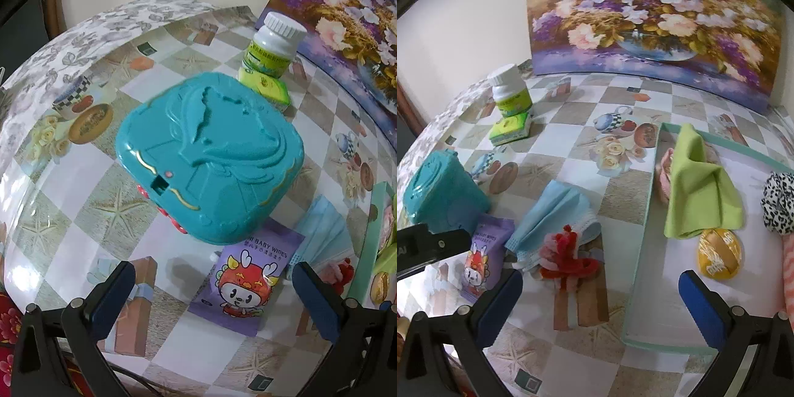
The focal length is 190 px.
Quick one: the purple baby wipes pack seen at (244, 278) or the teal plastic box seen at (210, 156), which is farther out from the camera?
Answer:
the purple baby wipes pack
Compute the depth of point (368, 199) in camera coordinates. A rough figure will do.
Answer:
about 19 cm
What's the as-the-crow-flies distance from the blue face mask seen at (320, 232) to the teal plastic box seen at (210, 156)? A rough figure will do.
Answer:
about 14 cm
